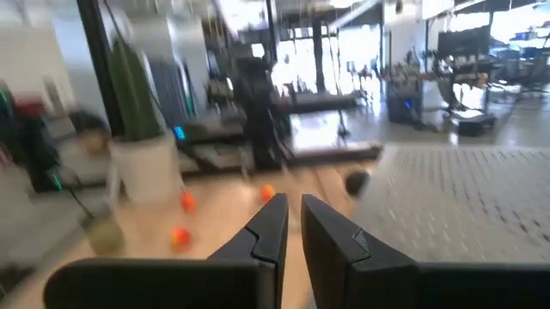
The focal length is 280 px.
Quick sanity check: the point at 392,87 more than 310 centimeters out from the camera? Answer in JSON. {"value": true}
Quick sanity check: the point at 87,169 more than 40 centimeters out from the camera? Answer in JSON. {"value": true}
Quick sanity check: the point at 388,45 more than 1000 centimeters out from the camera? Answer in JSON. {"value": false}
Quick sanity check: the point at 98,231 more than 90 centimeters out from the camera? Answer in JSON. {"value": false}
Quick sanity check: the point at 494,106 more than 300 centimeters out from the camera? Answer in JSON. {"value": true}
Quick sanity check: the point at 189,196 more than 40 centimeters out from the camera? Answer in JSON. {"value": true}
